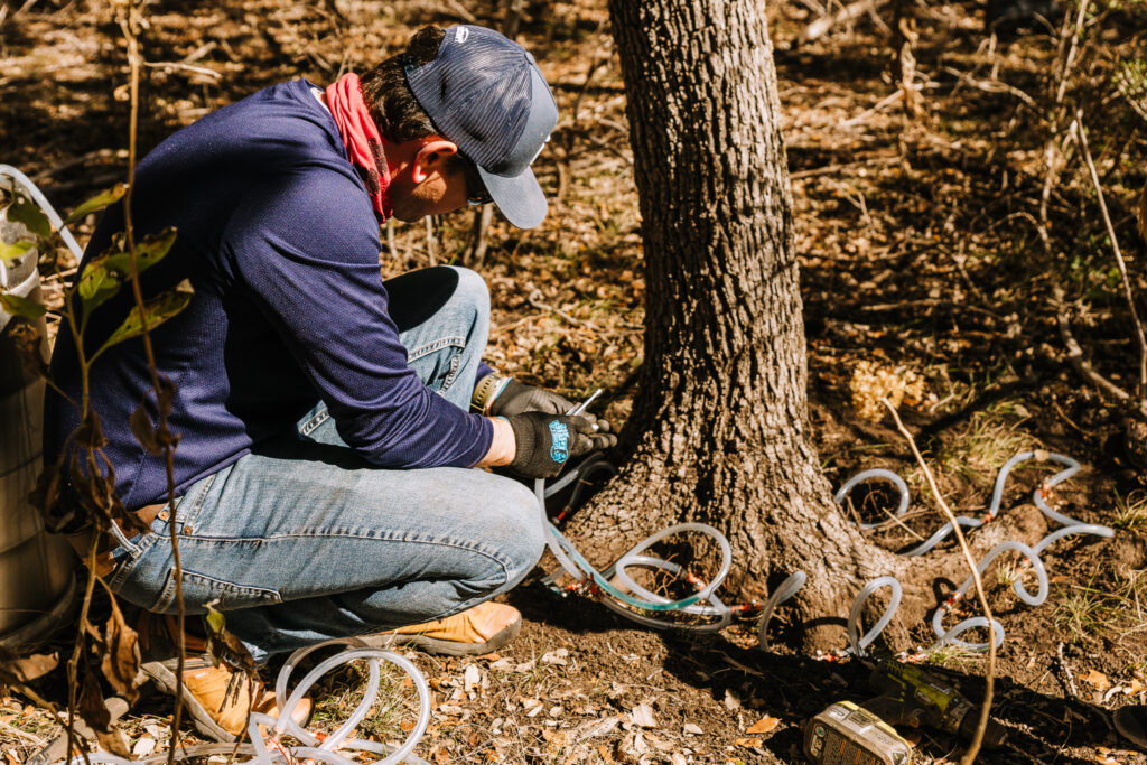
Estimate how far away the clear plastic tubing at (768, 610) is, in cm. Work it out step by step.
Edges: (801, 570), (760, 647)
True span ~ 24.2 cm
Apparent span = sqrt((801 - 760)**2 + (647 - 570)**2) = 87 px
Focal length ~ 880 px
Distance = focal length * true span / apparent span = 880 * 24.2 / 87 = 244.8 cm
